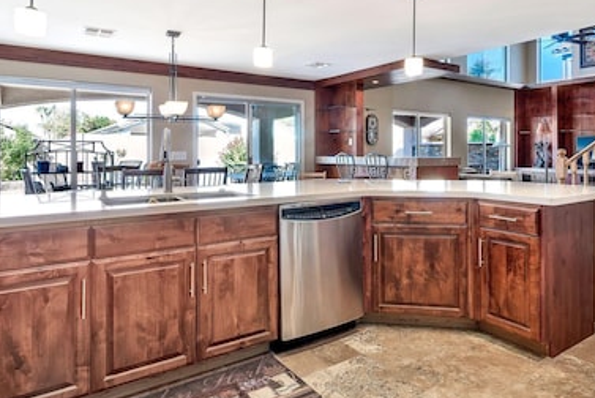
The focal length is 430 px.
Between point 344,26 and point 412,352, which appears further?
point 344,26

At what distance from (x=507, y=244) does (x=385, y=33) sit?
3008 mm

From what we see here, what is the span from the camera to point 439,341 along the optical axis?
2.61 m

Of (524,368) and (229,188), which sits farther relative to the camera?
(229,188)

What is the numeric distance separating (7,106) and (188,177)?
9.95 ft

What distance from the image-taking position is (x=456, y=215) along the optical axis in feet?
8.68

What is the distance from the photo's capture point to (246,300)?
2.42m

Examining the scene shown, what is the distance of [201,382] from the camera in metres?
2.30

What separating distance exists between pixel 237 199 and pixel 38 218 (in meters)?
0.86

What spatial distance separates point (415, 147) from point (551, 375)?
677 cm

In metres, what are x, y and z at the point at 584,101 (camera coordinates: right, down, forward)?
(6.44, -2.17, 8.83)

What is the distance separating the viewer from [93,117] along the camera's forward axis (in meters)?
6.14

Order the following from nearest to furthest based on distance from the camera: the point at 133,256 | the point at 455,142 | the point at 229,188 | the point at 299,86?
the point at 133,256 < the point at 229,188 < the point at 299,86 < the point at 455,142

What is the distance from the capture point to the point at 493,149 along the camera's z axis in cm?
973

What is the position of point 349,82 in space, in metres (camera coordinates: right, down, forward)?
(0.92, -2.00, 7.13)

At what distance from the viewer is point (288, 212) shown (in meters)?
2.49

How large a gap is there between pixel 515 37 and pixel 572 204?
2.99 meters

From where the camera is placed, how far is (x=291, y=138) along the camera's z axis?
771 cm

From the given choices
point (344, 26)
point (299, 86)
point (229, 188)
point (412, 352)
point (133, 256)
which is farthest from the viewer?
point (299, 86)

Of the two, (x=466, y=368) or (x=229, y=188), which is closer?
(x=466, y=368)

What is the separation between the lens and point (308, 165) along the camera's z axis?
7.77 m

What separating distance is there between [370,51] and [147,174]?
3288 millimetres

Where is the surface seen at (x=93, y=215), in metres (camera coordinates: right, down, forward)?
(-0.87, 0.06, 1.97)
